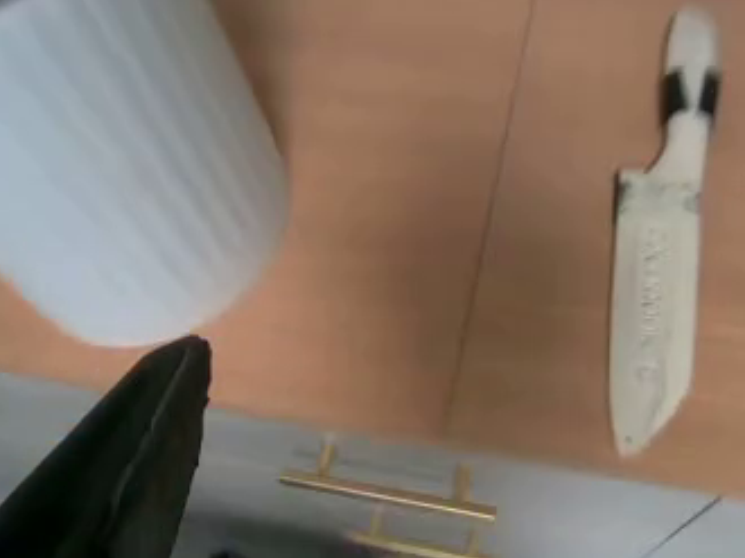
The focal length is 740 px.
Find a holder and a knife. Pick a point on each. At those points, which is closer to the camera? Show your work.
Holder: at (59, 168), depth ≈ 26.2 cm
Knife: at (655, 281), depth ≈ 36.2 cm
Compare the depths: 26.2 < 36.2
Closer to the camera: holder
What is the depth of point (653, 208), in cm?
37.7
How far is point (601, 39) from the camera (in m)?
0.446
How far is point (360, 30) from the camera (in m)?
0.457
